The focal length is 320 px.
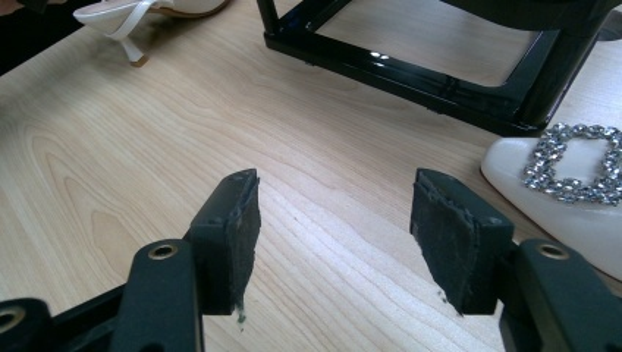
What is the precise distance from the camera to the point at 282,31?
32.8 cm

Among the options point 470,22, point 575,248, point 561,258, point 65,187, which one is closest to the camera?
point 561,258

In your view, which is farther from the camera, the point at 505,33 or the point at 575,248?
the point at 505,33

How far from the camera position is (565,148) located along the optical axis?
169 mm

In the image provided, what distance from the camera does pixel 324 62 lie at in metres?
0.297

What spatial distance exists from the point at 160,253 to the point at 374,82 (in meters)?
0.242

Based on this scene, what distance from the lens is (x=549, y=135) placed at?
17.7 centimetres

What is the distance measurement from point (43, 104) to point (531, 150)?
18.44 inches

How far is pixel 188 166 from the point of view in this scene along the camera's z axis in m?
0.265

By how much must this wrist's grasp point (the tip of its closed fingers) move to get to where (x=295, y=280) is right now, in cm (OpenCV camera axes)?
(-1.8, 5.8, 8.3)

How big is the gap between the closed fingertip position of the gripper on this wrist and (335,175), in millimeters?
121

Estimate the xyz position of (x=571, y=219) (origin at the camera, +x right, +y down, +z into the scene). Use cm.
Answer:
(12.7, 2.1, 15.4)

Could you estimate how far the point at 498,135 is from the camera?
0.743 feet

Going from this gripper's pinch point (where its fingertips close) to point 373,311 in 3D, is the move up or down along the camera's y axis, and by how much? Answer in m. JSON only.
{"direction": "down", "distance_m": 0.069}

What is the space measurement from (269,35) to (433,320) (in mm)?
294

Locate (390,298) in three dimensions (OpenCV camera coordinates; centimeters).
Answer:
(4.6, 6.9, 18.0)

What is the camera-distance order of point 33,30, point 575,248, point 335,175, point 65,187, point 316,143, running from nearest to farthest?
point 575,248 → point 335,175 → point 316,143 → point 65,187 → point 33,30

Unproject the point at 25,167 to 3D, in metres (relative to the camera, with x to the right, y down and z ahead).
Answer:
(-0.272, -0.007, 0.303)

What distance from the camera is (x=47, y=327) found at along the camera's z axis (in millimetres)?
56

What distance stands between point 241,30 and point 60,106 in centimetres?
21.7

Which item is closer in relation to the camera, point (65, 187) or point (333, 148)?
point (333, 148)

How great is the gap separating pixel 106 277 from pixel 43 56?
1.232 feet

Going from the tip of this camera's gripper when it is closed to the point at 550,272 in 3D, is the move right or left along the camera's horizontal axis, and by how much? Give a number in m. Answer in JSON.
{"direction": "right", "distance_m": 0.036}

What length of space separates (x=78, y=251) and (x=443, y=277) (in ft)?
0.858

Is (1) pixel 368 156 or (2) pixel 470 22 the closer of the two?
(1) pixel 368 156

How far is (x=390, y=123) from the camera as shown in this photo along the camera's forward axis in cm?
25.0

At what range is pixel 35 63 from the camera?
1.368 feet
